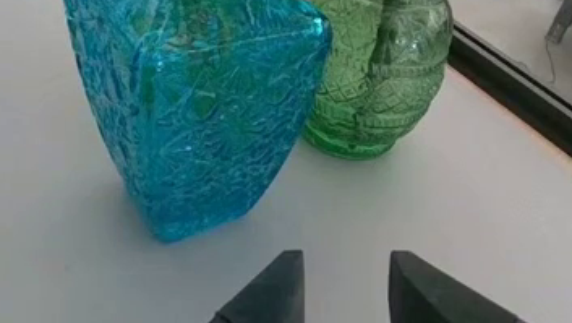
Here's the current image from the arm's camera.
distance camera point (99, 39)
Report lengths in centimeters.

15.3 centimeters

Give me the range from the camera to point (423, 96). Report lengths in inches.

9.2 inches

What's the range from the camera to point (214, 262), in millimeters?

203 millimeters

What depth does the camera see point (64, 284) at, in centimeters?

18.3 centimeters

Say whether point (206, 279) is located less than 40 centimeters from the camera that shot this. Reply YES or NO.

YES

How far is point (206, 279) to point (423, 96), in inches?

4.9 inches

